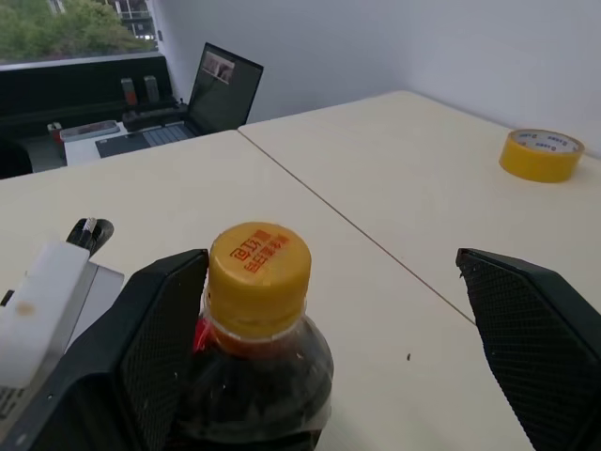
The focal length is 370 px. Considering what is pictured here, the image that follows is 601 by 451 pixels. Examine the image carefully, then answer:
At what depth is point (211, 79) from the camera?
1.012 meters

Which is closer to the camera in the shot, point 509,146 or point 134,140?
point 509,146

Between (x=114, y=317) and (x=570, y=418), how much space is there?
80 mm

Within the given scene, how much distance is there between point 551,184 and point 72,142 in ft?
3.406

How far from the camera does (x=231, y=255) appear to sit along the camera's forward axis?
0.304 feet

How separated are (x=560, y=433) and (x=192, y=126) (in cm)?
103.2

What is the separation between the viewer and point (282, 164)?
0.560 metres

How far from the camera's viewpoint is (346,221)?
1.413 feet

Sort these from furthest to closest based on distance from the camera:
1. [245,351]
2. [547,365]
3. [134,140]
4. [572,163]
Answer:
[134,140] → [572,163] → [245,351] → [547,365]

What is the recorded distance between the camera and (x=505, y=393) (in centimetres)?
8.1

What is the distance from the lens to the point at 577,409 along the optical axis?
61mm

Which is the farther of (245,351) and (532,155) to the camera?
(532,155)

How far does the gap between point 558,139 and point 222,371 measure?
1.958 feet

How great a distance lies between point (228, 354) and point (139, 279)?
0.129 feet

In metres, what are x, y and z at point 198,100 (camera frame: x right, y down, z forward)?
(-0.276, -0.351, 1.033)

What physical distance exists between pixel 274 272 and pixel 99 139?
3.345 feet

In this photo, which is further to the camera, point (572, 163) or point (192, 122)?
point (192, 122)

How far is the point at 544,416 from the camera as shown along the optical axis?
6.8 centimetres

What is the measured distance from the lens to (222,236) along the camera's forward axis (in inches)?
3.88

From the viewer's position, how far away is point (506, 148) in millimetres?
533

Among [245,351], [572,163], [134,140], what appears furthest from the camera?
[134,140]

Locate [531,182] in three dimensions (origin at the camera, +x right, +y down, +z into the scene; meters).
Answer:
(0.326, -0.058, 0.506)

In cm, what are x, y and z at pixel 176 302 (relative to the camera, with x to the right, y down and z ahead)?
(-2.5, 1.6, 7.7)
